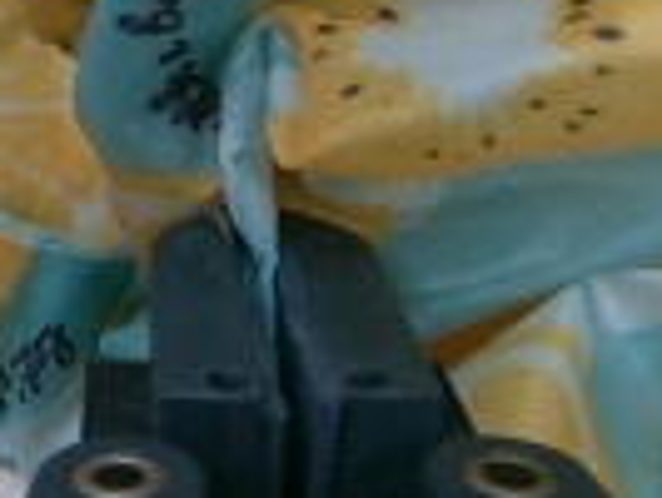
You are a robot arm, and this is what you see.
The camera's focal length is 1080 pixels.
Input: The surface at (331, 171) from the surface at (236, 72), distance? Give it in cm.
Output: 1.2 cm.
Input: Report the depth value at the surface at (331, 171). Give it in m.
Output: 0.095 m.
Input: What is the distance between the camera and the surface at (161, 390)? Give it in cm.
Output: 7.8 cm.
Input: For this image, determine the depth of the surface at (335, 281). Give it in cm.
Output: 9.2 cm.
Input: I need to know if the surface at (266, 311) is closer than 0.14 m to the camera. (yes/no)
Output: Yes.
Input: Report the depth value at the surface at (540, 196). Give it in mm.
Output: 98 mm.
